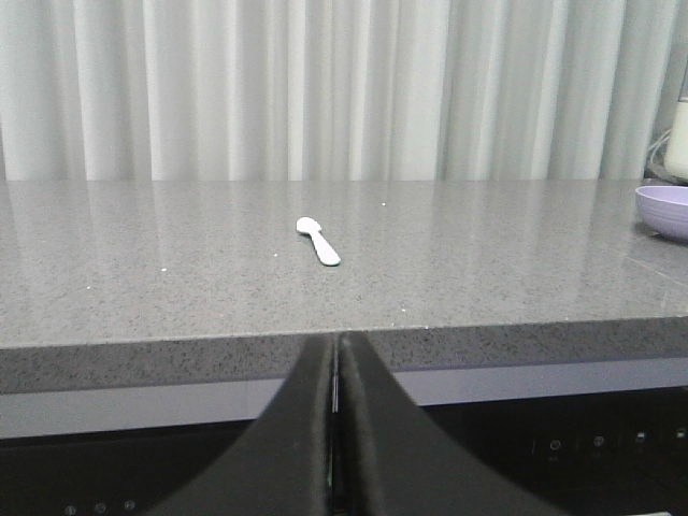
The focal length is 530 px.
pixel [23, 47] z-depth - 93.9 centimetres
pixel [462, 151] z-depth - 109.7 centimetres
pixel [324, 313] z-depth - 46.6 centimetres
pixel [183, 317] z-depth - 45.2 centimetres
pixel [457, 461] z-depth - 7.2 centimetres
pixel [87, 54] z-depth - 93.4 centimetres
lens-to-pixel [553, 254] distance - 64.2 centimetres
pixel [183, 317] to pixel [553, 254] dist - 43.6 centimetres
